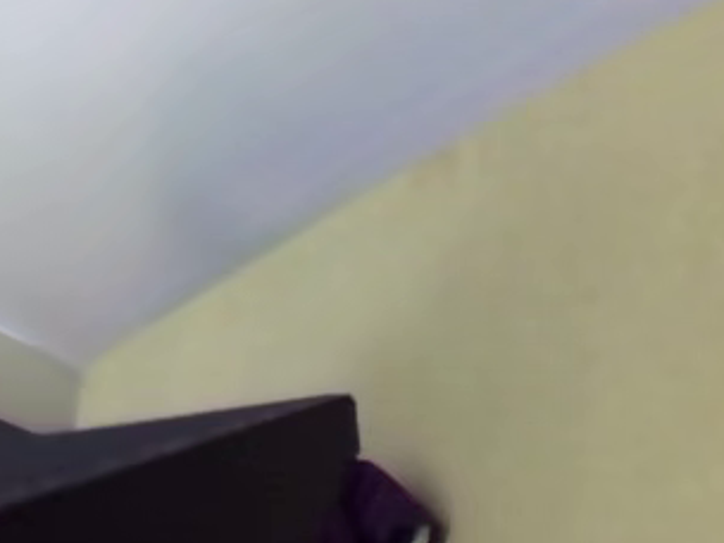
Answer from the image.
Prompt: Estimate how far pixel (456, 375) lies from pixel (520, 370) in the physical scene.
A) 5cm
B) 40cm
C) 10cm
D) 19cm
Response: A)

Prompt: Estimate how far pixel (434, 379) lies from pixel (44, 55) in the physical scene.
A) 327cm
B) 90cm
C) 48cm
D) 172cm
Response: C)

Prompt: Estimate how far pixel (422, 256) lies from pixel (139, 98) in the physical scene.
A) 36cm
B) 76cm
Response: A)

Prompt: What's the camera depth reading for pixel (422, 256)?
A) 98cm
B) 51cm
Response: B)

Prompt: Depth of pixel (520, 370) from the viewer?
A) 18cm
B) 41cm
C) 12cm
D) 27cm
Response: B)

Prompt: Is the separation between pixel (44, 55) and the camera under 200cm?
A) No
B) Yes
Response: B)

Prompt: Where along the depth axis is pixel (720, 503), counting from the camera?
A) 19cm
B) 30cm
Response: B)

